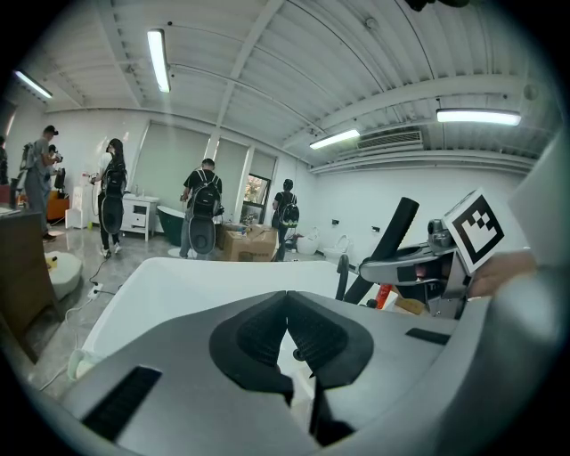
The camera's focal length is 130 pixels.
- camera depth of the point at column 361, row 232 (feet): 13
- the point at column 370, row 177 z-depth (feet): 13
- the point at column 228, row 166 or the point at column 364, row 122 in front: point at column 364, row 122
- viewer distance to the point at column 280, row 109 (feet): 9
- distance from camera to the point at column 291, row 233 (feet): 18
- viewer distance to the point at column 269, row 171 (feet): 16
